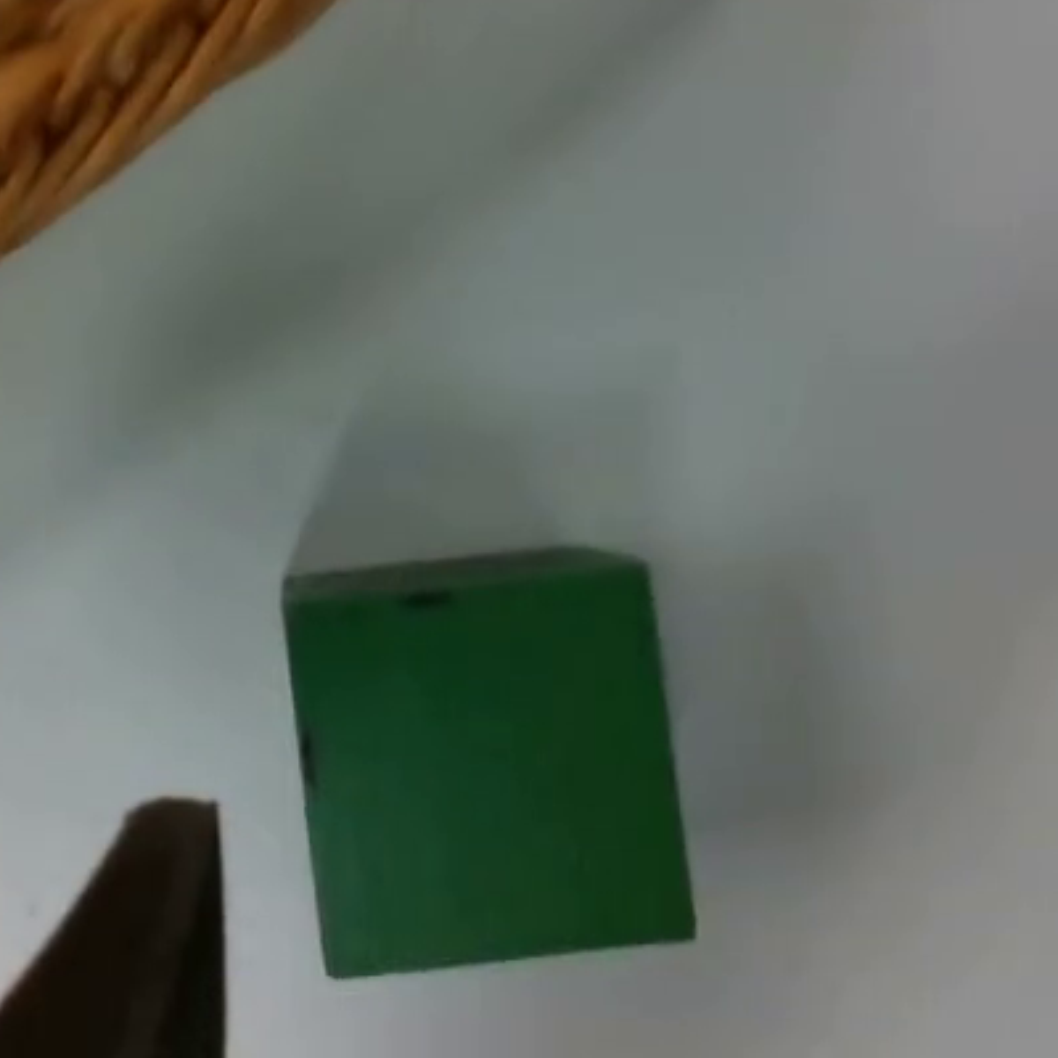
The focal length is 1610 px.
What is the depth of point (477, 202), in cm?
25.8
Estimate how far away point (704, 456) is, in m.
0.258
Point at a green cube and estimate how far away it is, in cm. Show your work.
Pixel: (490, 757)
Edges: (301, 779), (669, 737)
Apparent size = √((669 - 301)² + (779 - 737)²) = 370 px
True size ≈ 4.8 cm
Distance = focal length · true size / apparent size = 1610 · 4.8 / 370 = 20.9 cm
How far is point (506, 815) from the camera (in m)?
0.208
